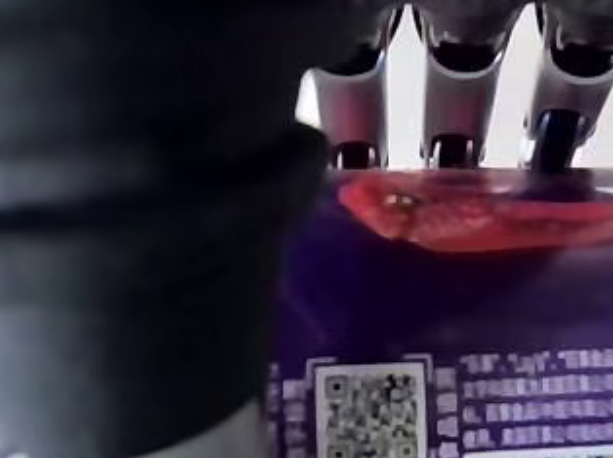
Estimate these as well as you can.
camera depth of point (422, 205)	10.3 cm
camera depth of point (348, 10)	5.9 cm
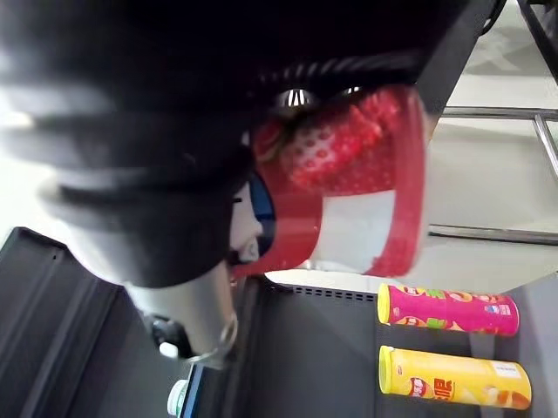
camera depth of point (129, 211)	5.5 cm
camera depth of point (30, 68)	4.0 cm
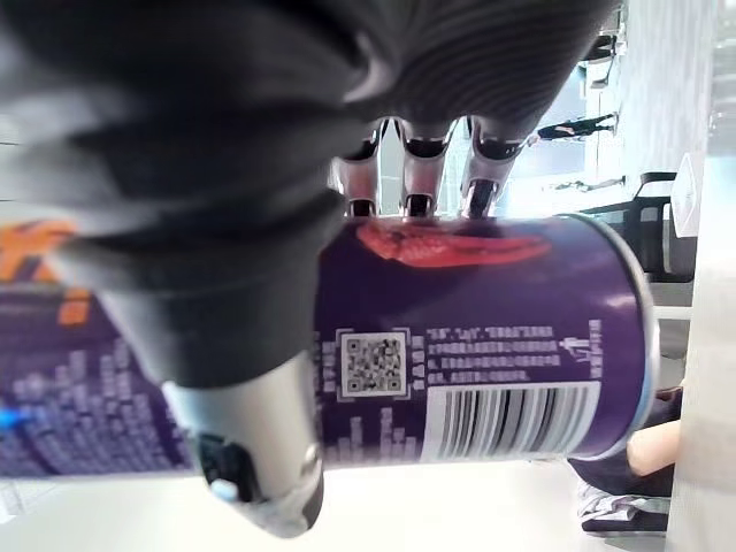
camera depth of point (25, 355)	8.1 cm
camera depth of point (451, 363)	9.1 cm
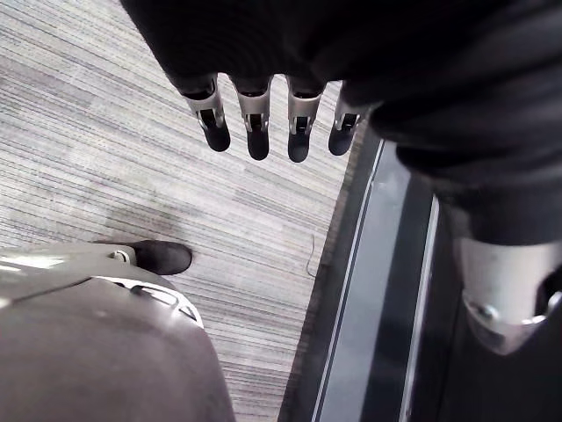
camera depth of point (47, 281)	14.0 cm
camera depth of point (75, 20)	50.3 cm
